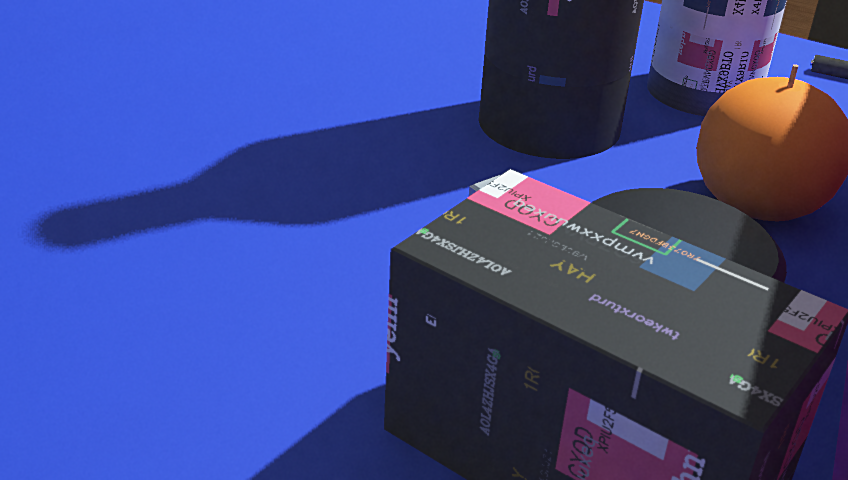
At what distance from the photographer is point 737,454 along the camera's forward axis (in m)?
0.262

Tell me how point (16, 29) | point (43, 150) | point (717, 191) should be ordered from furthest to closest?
point (16, 29)
point (43, 150)
point (717, 191)

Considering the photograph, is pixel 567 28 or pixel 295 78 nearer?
pixel 567 28

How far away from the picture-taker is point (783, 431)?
11.01 inches

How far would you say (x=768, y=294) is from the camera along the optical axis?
301 mm

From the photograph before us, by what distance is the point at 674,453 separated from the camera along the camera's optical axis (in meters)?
0.275

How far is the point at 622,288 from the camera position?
11.81 inches

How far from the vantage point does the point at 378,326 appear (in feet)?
1.320

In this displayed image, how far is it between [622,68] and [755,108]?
79 mm

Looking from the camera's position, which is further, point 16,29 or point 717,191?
point 16,29

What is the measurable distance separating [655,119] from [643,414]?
1.029 ft

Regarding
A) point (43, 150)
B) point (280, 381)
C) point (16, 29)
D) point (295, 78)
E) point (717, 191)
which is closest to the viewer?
point (280, 381)

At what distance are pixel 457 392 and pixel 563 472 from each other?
0.041 metres

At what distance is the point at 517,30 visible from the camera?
49.2 cm

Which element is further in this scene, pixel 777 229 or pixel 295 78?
pixel 295 78

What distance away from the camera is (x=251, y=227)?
455 millimetres

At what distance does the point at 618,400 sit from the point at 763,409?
38 millimetres

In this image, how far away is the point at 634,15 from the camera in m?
0.493

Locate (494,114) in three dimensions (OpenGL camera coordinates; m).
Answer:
(0.036, 0.064, -0.525)

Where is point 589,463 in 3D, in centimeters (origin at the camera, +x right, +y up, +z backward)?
(4.8, -6.5, -29.8)

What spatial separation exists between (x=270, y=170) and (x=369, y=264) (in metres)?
0.090

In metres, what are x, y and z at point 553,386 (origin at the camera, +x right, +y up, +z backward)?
(0.037, -0.042, -0.294)

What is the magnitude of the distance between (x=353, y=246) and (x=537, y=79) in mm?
128
